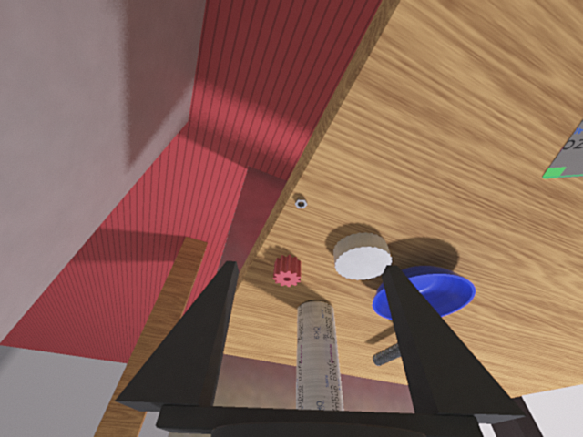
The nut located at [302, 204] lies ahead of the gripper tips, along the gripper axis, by 0.094 m.
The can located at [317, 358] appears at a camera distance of 0.287 m.
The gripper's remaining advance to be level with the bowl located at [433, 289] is 0.089 m.
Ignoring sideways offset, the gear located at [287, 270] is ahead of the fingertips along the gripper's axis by 0.074 m.
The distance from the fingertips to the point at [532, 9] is 0.179 m.
